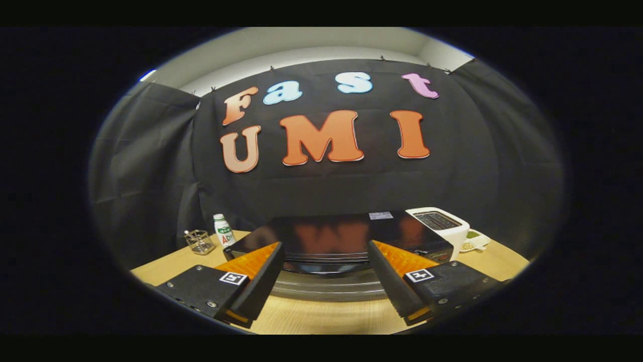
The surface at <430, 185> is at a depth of 696 mm.
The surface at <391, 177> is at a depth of 718 mm.
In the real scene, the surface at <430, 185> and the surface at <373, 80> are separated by 674 mm, point to point.
